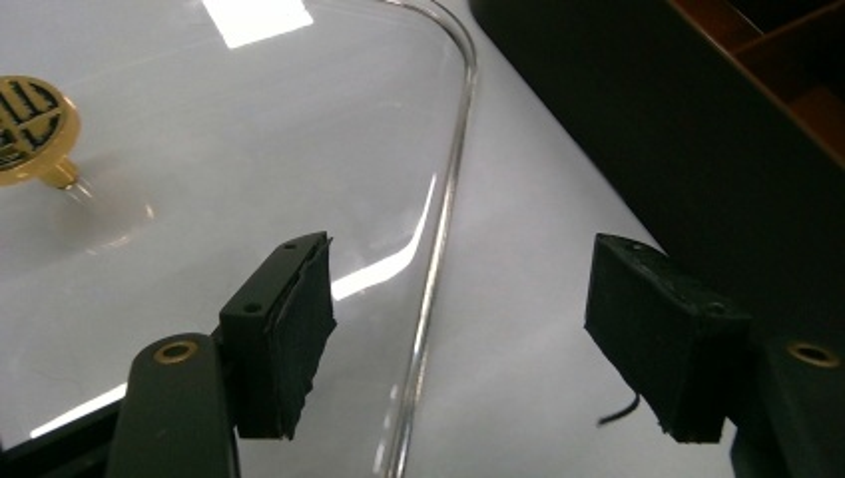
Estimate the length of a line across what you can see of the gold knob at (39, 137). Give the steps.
True size ≈ 2.8 cm
Opposite edges: (39, 80), (39, 178)
Size in pixels = 178 - 80 = 98 px
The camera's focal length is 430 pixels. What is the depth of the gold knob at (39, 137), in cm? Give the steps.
Distance from the camera = focal length * true size / size in pixels = 430 * 2.8 / 98 = 12.3 cm
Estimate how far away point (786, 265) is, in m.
0.119
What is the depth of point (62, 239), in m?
0.138
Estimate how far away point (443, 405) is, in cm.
13.0
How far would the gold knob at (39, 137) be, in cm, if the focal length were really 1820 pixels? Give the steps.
Distance from the camera = focal length * true size / size in pixels = 1820 * 2.8 / 98 = 52.0 cm
